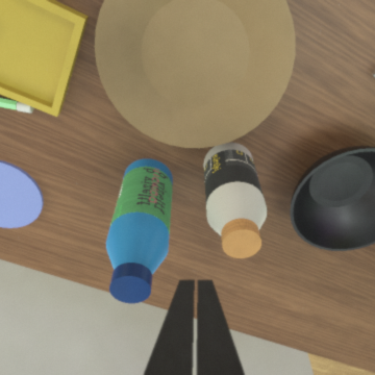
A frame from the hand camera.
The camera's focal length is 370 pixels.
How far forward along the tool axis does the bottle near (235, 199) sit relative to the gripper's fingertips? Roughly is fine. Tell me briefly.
154 millimeters along the approach axis.

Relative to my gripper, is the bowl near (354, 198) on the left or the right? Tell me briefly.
Confirmed: right.

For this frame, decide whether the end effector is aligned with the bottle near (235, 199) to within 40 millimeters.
no

